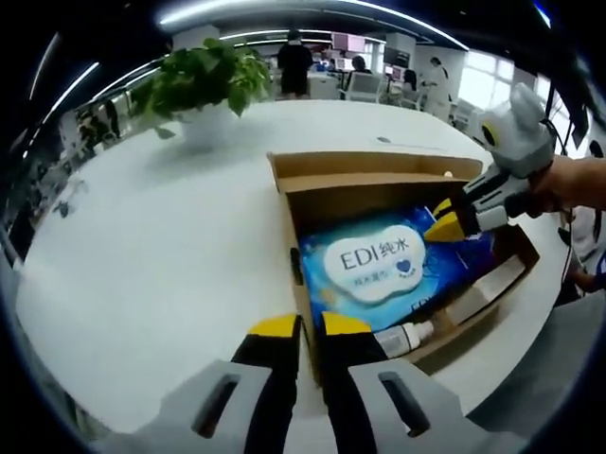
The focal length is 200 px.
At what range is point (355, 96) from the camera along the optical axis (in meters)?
2.220

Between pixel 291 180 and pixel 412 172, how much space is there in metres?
0.243

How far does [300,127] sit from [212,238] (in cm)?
44.9

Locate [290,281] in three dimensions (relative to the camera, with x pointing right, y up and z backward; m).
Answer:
(-0.022, -0.061, -0.212)

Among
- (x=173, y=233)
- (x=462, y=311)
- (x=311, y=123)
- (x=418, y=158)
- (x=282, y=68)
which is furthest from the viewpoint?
(x=282, y=68)

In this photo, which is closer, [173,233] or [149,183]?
[173,233]

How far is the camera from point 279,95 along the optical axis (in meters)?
2.475

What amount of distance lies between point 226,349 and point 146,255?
0.191m

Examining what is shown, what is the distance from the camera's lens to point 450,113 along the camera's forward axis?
10.115 ft

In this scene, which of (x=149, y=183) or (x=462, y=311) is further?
(x=149, y=183)

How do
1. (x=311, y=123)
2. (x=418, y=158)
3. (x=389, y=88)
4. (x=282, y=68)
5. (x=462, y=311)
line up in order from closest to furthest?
(x=462, y=311), (x=418, y=158), (x=311, y=123), (x=282, y=68), (x=389, y=88)

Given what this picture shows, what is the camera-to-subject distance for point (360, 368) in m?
0.054

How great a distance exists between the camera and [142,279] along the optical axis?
19.4 centimetres

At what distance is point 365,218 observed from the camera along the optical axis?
0.714 ft

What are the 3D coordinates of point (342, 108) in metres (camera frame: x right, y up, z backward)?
(0.140, 0.517, -0.765)

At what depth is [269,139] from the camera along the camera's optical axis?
480 mm

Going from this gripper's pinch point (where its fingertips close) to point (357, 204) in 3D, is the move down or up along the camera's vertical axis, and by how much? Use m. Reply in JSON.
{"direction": "up", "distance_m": 0.072}

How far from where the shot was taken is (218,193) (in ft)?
1.048

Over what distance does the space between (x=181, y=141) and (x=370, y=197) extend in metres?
0.645

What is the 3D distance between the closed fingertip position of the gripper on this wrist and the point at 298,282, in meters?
0.016

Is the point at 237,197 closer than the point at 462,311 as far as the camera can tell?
No

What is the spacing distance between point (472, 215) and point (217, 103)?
0.500 m

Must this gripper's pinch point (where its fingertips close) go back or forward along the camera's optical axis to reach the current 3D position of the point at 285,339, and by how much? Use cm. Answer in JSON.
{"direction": "back", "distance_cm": 4.7}

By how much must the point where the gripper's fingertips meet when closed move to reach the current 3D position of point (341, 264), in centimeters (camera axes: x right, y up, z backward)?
(3.2, 1.4, -6.3)

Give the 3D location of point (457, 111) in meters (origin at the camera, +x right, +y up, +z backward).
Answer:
(3.260, 2.536, -2.968)

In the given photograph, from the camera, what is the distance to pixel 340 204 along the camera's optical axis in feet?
0.648

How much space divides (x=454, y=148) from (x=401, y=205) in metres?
0.601
